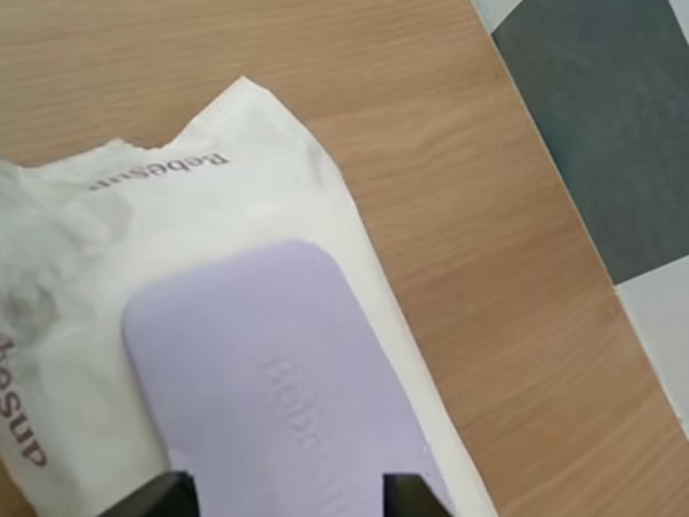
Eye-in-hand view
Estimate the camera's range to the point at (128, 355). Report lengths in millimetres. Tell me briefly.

It's 172 mm away.

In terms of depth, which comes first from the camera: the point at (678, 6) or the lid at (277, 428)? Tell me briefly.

The lid at (277, 428) is closer.

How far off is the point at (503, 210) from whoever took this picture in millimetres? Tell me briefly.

I'd say 344 mm.

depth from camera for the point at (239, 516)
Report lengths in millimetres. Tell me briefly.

The point at (239, 516) sits about 168 mm away.

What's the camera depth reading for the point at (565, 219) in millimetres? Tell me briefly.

The depth is 362 mm.

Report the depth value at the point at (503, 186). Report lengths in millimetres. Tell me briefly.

Approximately 349 mm.

